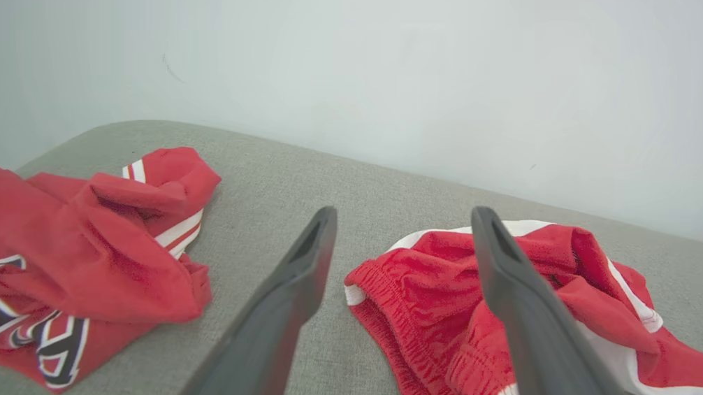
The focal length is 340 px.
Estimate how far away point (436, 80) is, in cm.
48.0
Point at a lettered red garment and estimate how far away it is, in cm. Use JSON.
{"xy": [79, 256], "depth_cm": 16.0}
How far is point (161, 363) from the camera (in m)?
0.18
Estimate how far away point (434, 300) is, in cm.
21.4
